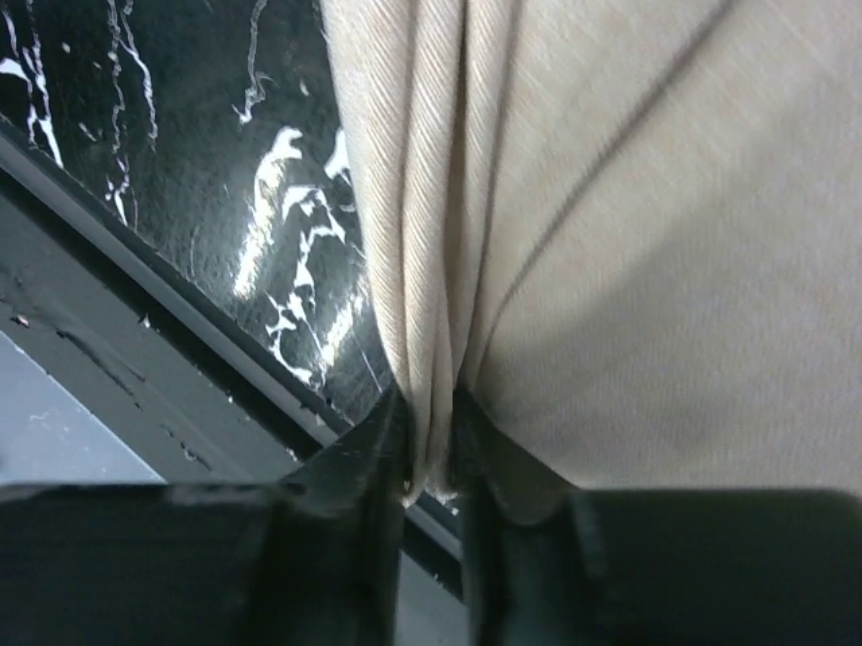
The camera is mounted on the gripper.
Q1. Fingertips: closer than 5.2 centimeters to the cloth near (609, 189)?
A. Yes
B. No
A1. B

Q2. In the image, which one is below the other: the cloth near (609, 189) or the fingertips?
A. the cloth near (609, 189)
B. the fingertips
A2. B

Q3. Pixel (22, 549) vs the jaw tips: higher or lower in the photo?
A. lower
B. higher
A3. A

